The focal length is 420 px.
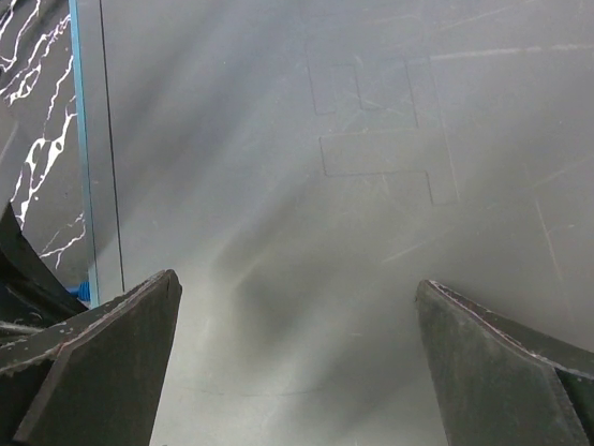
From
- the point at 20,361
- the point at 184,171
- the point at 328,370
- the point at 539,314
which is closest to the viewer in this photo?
the point at 20,361

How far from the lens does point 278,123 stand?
17.8 centimetres

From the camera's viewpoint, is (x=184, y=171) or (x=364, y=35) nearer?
(x=364, y=35)

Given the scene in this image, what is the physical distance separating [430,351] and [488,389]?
42mm

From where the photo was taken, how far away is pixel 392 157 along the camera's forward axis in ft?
0.529

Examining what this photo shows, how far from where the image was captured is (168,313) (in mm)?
137

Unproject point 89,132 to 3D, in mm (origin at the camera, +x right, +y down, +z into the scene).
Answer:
(-104, -45, 211)

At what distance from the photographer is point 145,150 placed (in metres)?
0.199

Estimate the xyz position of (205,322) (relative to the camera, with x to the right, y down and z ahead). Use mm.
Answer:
(-39, 43, 179)

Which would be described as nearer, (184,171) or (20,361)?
(20,361)

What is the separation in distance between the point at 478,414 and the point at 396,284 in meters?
0.064

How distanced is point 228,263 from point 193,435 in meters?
0.075

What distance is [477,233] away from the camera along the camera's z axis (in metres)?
0.149

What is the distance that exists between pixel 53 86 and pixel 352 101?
22.1 centimetres

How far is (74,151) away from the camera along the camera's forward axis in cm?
27.0

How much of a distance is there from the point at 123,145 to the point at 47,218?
0.110 meters

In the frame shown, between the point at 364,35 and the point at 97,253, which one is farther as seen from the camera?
the point at 97,253

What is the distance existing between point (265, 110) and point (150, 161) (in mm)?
60

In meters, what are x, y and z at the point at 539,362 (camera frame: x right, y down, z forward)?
(0.044, 0.025, 0.075)

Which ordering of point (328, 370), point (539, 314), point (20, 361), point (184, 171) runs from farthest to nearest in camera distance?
point (184, 171), point (328, 370), point (539, 314), point (20, 361)

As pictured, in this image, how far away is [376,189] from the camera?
6.37 inches

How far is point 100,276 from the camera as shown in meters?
0.200

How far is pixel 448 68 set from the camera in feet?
0.519
